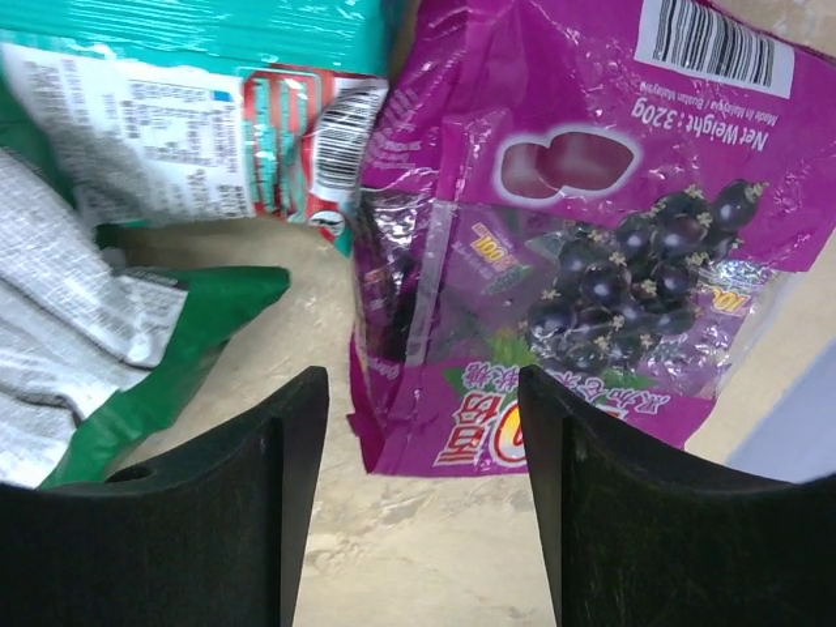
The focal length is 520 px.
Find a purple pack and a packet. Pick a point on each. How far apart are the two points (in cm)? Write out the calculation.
Purple pack: at (598, 182), depth ≈ 14.4 cm
Packet: at (213, 110), depth ≈ 13.2 cm
Gap in the image plane ≈ 10.5 cm
Depth gap = 14.4 - 13.2 = 1.2 cm
Straight-line distance = sqrt(gap in the image plane^2 + depth gap^2) = sqrt(10.5^2 + 1.2^2) = 10.6 cm
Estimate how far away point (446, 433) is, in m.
0.175
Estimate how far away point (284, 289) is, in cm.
15.3
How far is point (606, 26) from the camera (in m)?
0.122
